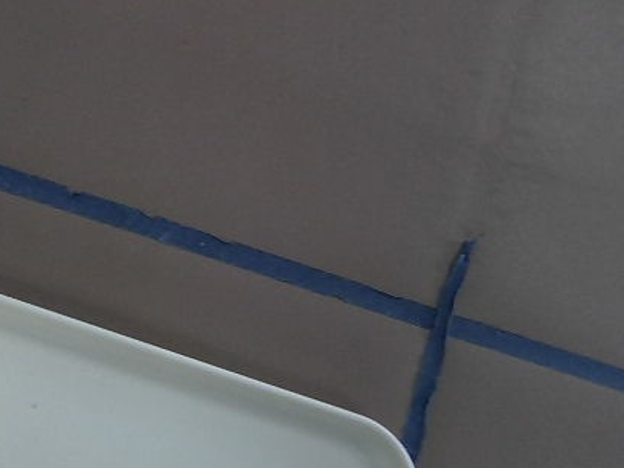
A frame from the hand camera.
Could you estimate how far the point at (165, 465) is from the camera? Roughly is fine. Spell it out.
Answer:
twenty-seven centimetres
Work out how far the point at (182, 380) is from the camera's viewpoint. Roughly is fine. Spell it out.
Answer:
twenty-seven centimetres
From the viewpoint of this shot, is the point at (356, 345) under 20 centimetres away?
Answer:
no
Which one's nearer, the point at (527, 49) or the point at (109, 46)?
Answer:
the point at (109, 46)
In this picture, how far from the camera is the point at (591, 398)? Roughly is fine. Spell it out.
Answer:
thirty-two centimetres
